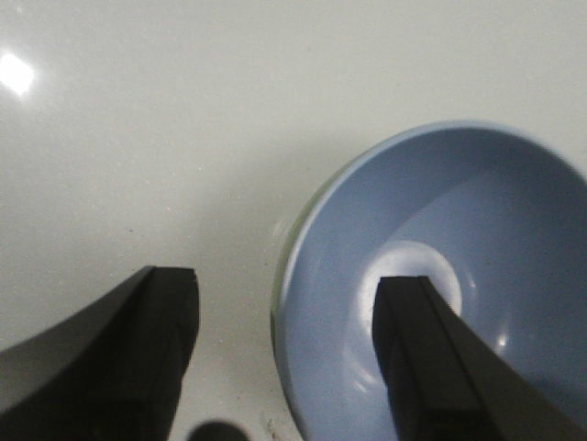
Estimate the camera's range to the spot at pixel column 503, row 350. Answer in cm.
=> 19.6 centimetres.
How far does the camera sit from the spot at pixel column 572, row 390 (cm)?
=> 17.0 centimetres.
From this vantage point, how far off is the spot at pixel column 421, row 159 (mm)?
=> 176 millimetres.
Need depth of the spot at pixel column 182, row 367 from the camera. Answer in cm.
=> 9.9 centimetres.
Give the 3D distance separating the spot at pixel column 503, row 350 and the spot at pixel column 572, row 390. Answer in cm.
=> 3.1 centimetres.
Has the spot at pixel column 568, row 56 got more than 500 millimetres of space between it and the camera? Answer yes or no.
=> No.
